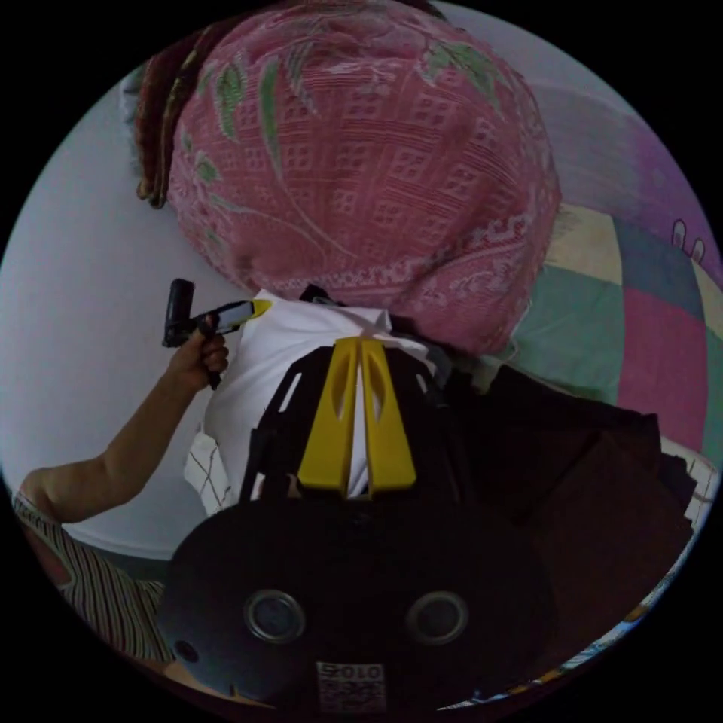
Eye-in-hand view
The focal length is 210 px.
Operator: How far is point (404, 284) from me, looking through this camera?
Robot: 33.5 centimeters or so.
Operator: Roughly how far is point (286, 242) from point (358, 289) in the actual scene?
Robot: Approximately 18.8 centimeters.
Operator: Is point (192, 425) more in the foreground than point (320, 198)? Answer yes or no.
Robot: no
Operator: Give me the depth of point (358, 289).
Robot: Somewhere near 42.6 centimeters.
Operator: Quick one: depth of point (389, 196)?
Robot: About 21.3 centimeters from the camera.
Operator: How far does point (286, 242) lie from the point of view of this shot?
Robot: I'd say 38.6 centimeters.
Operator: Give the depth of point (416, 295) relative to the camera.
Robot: 35.4 centimeters.
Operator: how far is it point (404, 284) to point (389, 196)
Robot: Approximately 14.8 centimeters.
